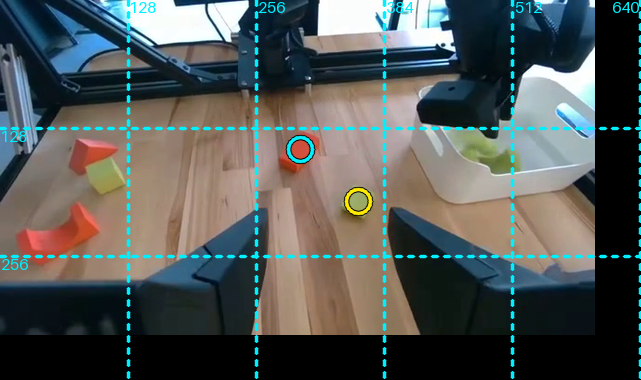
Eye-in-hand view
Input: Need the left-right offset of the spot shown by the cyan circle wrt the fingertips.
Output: 1.6 centimetres left.
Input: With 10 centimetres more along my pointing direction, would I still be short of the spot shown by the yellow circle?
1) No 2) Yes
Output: 2
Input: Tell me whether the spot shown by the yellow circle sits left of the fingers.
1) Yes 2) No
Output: 2
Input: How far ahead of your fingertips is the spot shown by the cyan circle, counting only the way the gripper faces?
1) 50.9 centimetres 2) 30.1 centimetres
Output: 2
